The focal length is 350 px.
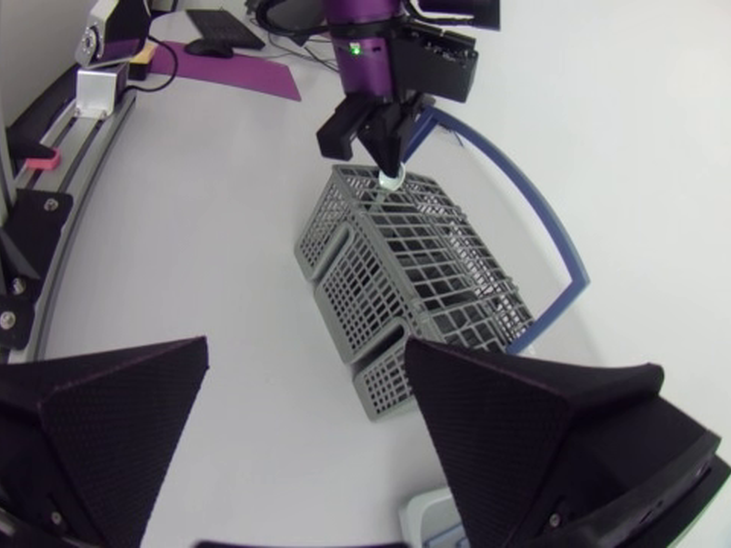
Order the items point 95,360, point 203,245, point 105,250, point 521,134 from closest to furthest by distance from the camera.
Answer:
point 95,360 < point 105,250 < point 203,245 < point 521,134

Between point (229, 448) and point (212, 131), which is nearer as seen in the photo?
point (229, 448)

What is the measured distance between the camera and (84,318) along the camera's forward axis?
21.5 cm

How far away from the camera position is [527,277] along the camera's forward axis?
2.153ft

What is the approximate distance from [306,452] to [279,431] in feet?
0.10

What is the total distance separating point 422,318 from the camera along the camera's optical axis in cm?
23.7

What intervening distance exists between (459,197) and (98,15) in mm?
718

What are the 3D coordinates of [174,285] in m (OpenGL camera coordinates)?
(-0.174, -0.012, -0.283)

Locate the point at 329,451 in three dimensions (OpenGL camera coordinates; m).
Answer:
(-0.025, -0.150, -0.264)

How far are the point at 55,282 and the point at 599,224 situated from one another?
3.004 feet

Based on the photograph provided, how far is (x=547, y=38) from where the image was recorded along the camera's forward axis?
71.3cm

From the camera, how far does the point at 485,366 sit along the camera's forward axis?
67 mm

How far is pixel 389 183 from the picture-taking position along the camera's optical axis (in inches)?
12.70

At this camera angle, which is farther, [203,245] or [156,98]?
[156,98]

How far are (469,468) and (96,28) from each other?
1.560 feet

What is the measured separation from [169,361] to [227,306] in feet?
0.79

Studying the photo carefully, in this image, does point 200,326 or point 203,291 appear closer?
point 200,326

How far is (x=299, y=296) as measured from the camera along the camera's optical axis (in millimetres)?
351

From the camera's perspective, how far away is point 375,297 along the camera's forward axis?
28.2 centimetres

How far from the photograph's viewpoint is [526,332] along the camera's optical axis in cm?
24.4

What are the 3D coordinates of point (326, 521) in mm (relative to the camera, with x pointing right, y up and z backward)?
(-22, -197, -223)

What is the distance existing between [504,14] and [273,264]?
110.7 cm

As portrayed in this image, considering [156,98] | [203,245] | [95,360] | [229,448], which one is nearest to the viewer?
[95,360]
